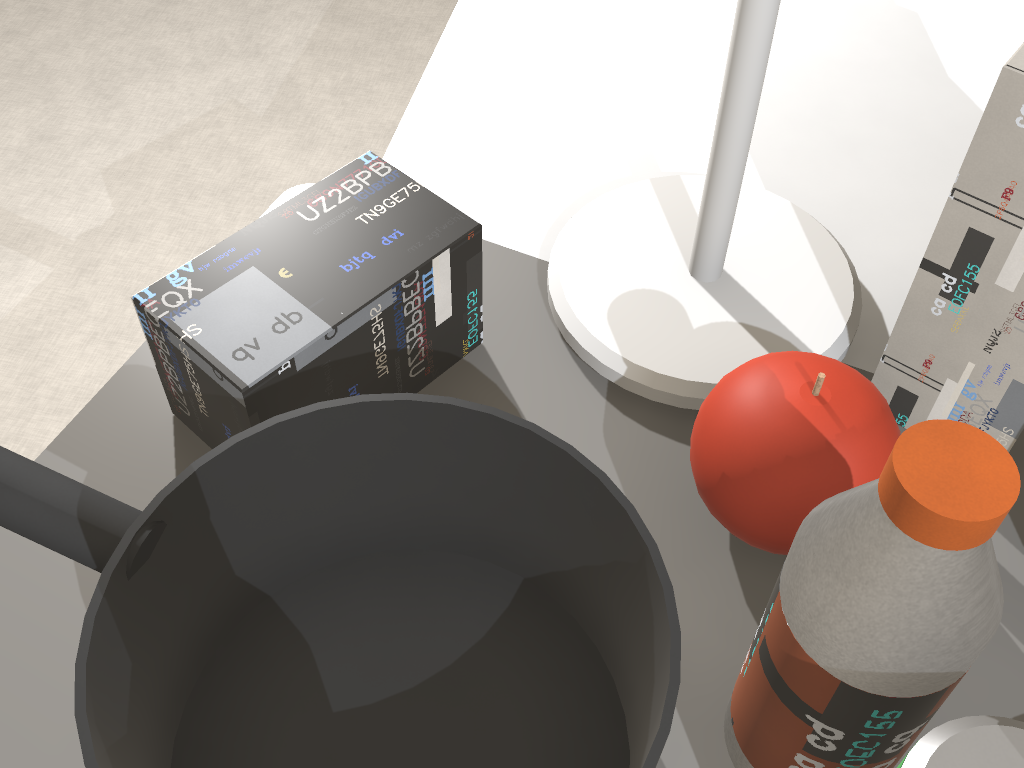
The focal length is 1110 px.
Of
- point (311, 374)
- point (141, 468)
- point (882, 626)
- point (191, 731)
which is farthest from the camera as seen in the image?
point (141, 468)

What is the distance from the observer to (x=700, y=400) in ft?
1.56

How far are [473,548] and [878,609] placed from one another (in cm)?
18.2

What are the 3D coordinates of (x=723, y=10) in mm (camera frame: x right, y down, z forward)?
(132, -233, 690)

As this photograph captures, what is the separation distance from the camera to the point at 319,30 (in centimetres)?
189.9

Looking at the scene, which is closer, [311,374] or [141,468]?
[311,374]

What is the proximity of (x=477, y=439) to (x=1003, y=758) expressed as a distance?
0.614 feet

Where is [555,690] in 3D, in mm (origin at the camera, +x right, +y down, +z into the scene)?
(16, 111, 400)

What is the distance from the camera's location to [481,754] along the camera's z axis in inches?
15.13

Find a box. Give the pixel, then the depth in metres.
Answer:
[318,303], 0.423 metres

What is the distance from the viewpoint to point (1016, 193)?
0.38 metres

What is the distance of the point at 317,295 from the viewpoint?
0.43m

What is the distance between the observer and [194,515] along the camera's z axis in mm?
359

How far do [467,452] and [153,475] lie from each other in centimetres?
15.5

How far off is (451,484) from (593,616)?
7.0 cm

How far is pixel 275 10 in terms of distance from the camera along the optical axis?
76.21 inches

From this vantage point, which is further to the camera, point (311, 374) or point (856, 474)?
point (311, 374)

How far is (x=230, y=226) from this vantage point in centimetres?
158.5
